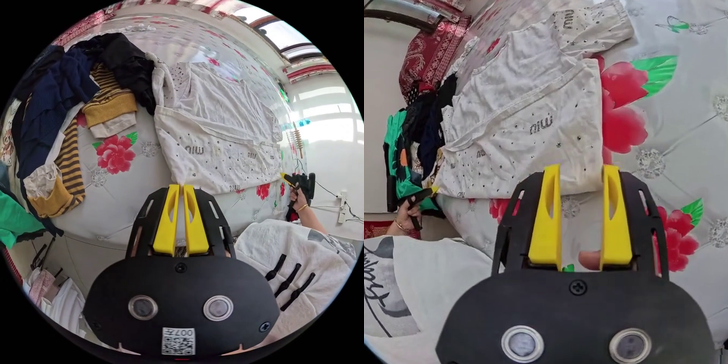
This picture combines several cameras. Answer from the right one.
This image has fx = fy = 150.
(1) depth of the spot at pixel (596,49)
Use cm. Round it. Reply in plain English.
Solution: Looking through the camera, the spot at pixel (596,49) is about 20 cm away.
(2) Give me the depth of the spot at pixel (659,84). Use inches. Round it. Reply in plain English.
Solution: The depth of the spot at pixel (659,84) is 5 in.
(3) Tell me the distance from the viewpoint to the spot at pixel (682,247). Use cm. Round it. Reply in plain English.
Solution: The z-distance from the camera to the spot at pixel (682,247) is 12 cm.
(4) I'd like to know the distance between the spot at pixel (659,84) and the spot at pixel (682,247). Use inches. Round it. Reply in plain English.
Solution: The straight-line distance between the spot at pixel (659,84) and the spot at pixel (682,247) is 8 in.
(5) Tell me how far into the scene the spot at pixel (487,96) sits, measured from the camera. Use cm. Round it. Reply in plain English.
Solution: The depth of the spot at pixel (487,96) is 41 cm.
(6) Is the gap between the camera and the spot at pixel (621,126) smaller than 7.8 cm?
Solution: no
